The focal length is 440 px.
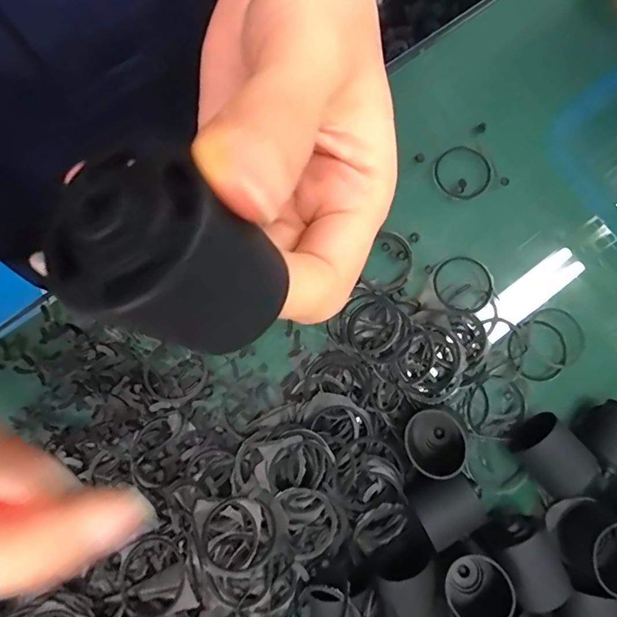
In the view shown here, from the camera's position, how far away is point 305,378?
0.820 feet

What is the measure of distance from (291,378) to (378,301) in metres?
0.066

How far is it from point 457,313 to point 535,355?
0.161ft

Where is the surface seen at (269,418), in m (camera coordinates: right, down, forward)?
(-0.020, 0.059, 0.249)

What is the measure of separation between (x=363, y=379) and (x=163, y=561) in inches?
5.37

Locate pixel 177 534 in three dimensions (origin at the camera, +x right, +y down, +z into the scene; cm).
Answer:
(-6.6, 11.5, 24.4)

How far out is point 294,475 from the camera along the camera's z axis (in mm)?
237

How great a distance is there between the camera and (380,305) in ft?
0.826

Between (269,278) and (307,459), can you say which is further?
(307,459)

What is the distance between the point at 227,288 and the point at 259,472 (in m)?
0.175

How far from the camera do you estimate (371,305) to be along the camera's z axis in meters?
0.254

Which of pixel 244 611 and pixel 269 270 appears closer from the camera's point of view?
pixel 269 270

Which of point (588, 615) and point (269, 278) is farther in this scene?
point (588, 615)

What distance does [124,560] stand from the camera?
0.248m

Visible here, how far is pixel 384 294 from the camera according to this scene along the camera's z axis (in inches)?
9.88

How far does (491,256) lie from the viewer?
24.7 cm

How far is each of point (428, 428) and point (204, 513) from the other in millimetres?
121

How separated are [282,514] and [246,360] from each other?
80 mm

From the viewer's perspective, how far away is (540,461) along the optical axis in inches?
8.55

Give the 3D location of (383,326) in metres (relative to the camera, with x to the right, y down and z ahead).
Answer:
(0.043, 0.009, 0.249)

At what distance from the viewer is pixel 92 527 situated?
10.7 centimetres
